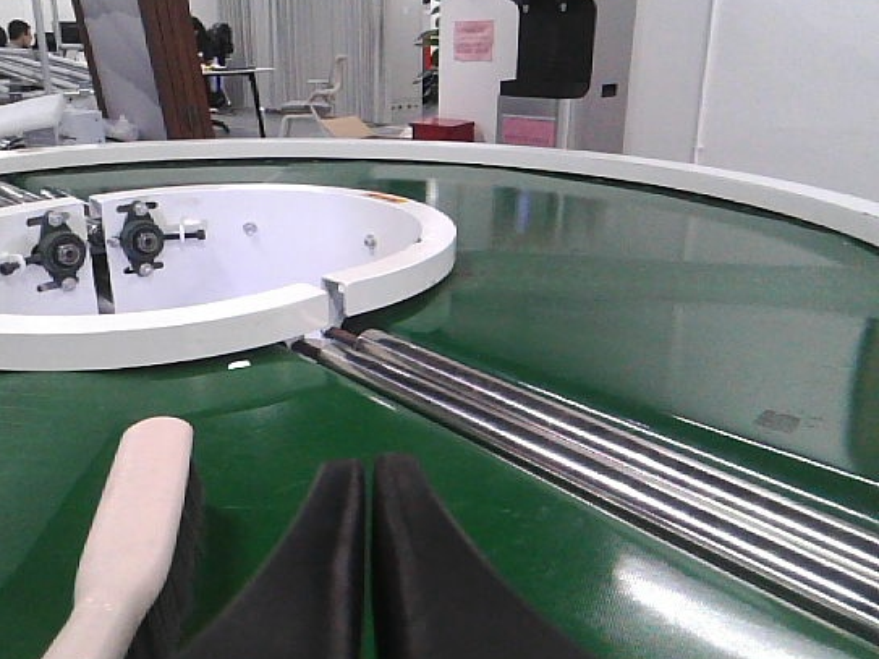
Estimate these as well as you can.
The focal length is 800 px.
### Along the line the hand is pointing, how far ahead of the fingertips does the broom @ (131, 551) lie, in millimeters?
around 163 mm

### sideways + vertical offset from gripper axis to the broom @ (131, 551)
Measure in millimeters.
left by 90 mm; down by 131 mm

